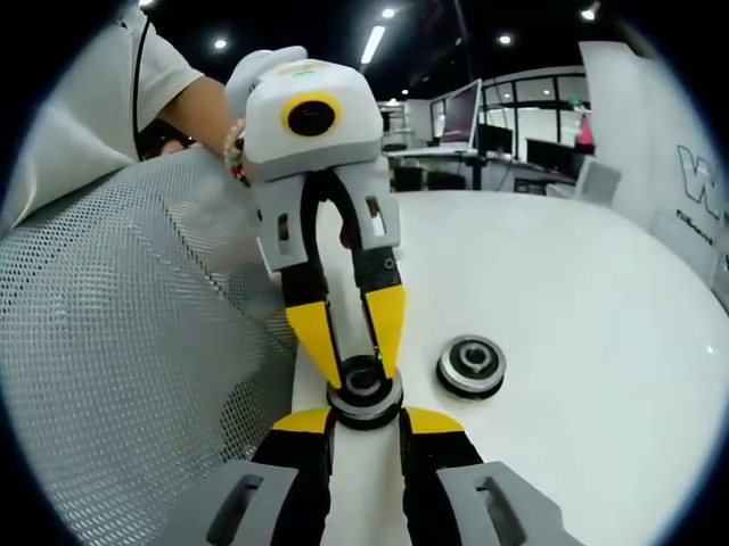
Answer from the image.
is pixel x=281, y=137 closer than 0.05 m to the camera no
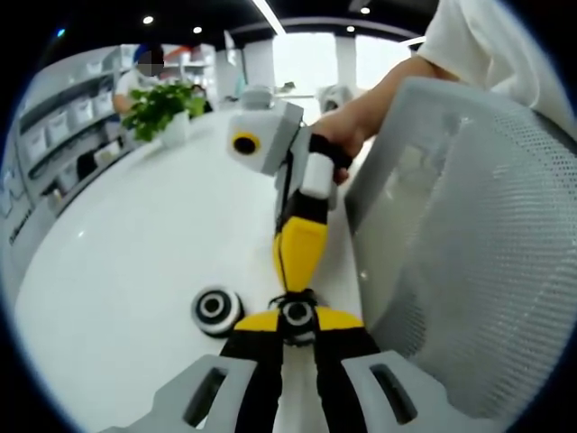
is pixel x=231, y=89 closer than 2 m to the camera no
